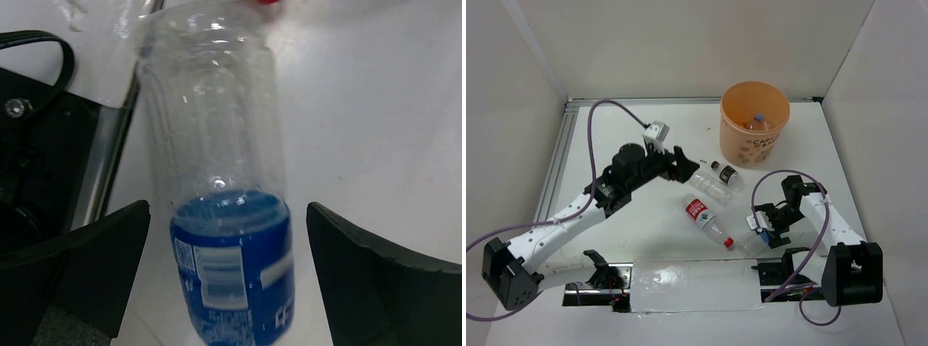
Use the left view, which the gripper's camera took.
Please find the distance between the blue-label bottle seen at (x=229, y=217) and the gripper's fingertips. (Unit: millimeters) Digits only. 24
